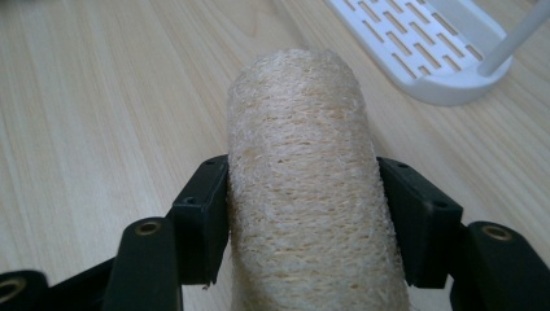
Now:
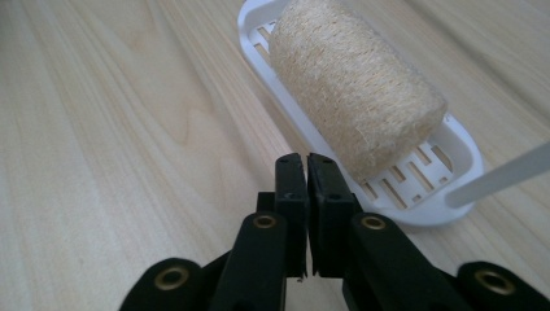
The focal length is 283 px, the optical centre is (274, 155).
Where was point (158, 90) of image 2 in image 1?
out of view
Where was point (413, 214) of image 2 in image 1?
[449, 80]
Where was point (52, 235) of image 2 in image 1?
[147, 93]
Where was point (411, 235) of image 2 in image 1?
[446, 107]
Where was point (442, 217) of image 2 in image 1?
[475, 83]
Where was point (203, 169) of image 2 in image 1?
[268, 53]
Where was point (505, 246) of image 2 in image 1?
[528, 120]
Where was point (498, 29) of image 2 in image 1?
out of view
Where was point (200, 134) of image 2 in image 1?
[265, 29]
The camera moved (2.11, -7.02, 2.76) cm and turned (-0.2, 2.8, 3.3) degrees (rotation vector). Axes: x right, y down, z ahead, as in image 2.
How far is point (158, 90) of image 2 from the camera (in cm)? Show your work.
Same point in image 1: out of view, so can't triangulate
Depth ≈ 16.7 cm
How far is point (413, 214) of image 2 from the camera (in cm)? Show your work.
Same point in image 1: (449, 80)
Lens distortion: small
Corrected for the turn = (449, 80) rotated by (0.2, -2.8, -3.3) degrees = (426, 72)
Shift in y = 72 - 214 = -142 px
Pixels from centre = 72 - 155 = -83 px
Depth = (focal length · move down - pixels from centre · move ahead) / shift = (283 · (-7.02) - (-83) · 2.76) / (-142) = (-1986.66 - (-229.08)) / (-142) = -1757.58 / (-142) = 12.4 cm
